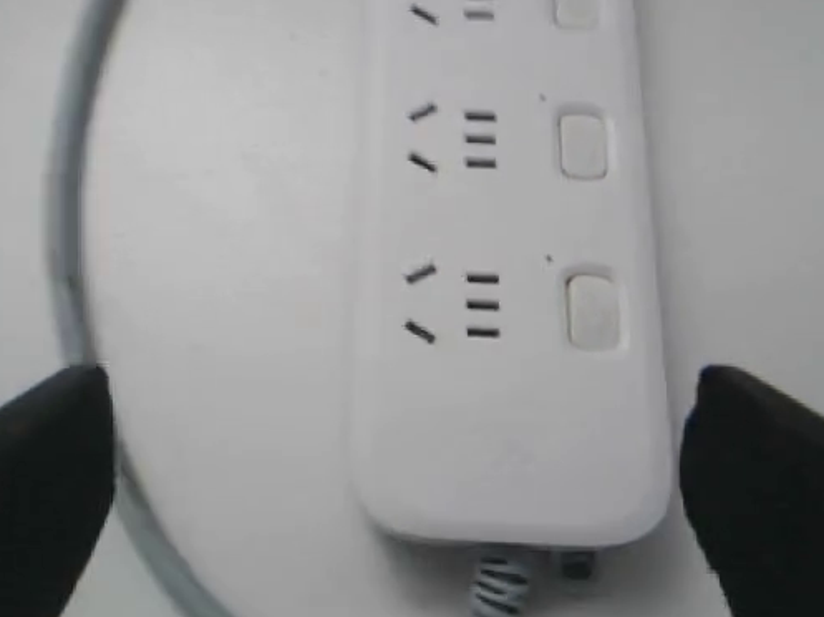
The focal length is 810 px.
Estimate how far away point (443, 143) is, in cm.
20.4
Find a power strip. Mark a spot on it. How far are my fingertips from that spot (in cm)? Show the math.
Where the fingertips would meet: pixel (409, 455), depth ~ 12.0 cm
Power strip: pixel (513, 425), depth ~ 18.2 cm
Ahead = object depth - fingertip depth = 18.2 - 12.0 = 6.2 cm
Right of the fingertips ~ 2.4 cm
Down from the fingertips ~ 1.0 cm
Straight-line distance = sqrt(ahead**2 + right**2 + down**2) = sqrt(6.2**2 + 2.4**2 + 1.0**2) = 6.7 cm
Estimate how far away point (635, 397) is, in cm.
18.5
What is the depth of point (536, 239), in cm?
19.6
